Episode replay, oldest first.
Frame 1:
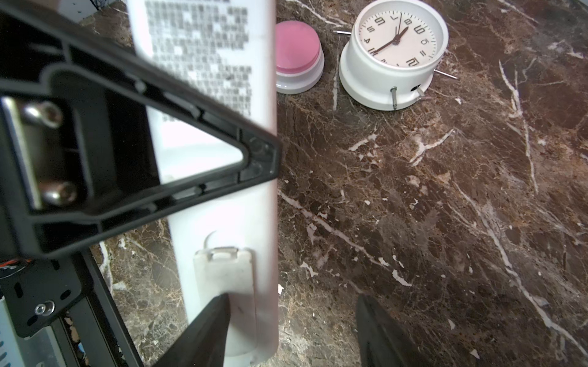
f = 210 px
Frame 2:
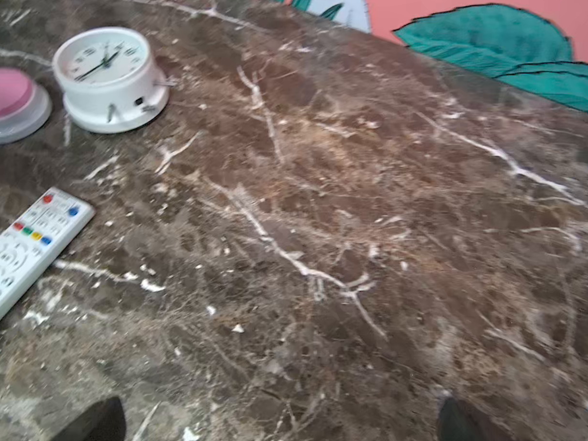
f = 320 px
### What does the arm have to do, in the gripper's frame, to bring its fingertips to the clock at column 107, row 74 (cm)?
Left: 18.1 cm; up: 7.3 cm; forward: 32.9 cm.

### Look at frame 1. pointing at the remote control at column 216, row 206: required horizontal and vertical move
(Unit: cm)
Left: 3.0 cm; up: 4.3 cm.

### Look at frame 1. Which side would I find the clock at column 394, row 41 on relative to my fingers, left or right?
Right.

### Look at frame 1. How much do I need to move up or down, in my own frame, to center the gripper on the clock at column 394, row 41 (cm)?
Up: 12.3 cm.

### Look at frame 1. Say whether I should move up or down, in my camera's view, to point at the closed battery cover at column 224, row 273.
Up.

